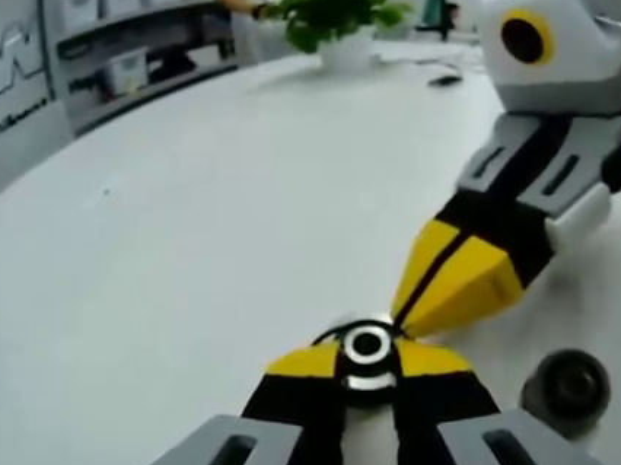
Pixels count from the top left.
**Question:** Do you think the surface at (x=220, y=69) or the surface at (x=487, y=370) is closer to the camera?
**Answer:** surface at (x=487, y=370)

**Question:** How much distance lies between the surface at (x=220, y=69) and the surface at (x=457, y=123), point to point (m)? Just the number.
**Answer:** 2.602

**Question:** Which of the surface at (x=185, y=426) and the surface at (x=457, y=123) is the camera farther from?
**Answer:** surface at (x=457, y=123)

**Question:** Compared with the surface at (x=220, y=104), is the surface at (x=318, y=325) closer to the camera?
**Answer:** yes

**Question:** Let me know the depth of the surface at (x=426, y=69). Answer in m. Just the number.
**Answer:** 0.707

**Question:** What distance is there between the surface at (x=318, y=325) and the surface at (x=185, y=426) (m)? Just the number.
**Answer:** 0.092

